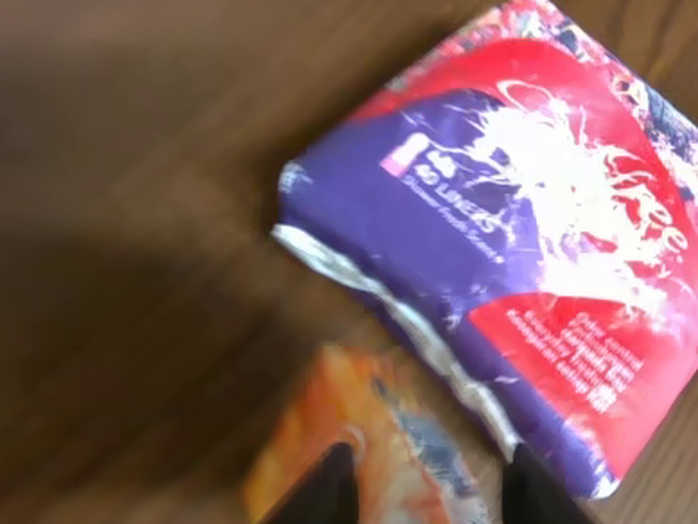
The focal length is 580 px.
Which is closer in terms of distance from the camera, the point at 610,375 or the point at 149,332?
the point at 610,375

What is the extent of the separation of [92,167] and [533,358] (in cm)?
16.9

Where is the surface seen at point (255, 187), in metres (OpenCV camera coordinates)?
(-0.034, -0.028, 0.225)

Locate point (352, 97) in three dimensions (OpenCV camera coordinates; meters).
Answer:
(0.002, -0.067, 0.241)

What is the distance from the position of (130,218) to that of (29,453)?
8.1cm

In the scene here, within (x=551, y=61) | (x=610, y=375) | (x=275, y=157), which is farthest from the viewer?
(x=275, y=157)

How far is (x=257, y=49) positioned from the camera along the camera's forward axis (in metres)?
0.24

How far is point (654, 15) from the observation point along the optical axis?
0.27 metres

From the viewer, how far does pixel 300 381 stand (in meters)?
0.20

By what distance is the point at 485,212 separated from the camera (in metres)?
0.16

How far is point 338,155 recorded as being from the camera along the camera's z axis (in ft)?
0.56

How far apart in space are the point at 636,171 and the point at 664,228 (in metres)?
0.02

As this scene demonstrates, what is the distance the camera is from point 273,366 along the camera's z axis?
20.4cm

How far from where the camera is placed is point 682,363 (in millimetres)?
156

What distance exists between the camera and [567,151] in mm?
168

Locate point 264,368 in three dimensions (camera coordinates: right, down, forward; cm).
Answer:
(-2.8, 3.6, 20.3)

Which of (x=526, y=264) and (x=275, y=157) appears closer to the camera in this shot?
(x=526, y=264)

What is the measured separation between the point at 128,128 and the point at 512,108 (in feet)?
0.47

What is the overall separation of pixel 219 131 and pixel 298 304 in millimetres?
75

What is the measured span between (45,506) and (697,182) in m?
0.22

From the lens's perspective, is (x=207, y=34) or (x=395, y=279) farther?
(x=207, y=34)

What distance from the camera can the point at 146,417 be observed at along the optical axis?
0.644 ft

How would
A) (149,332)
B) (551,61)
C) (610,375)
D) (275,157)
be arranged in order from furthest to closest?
(275,157), (149,332), (551,61), (610,375)
